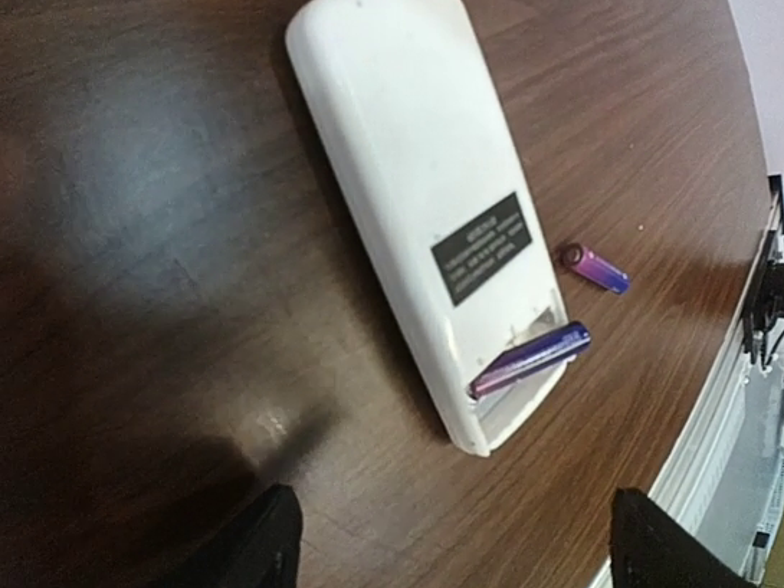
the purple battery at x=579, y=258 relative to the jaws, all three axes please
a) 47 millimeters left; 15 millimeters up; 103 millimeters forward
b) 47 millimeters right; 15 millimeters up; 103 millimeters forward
b

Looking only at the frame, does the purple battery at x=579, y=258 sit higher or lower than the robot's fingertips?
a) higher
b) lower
a

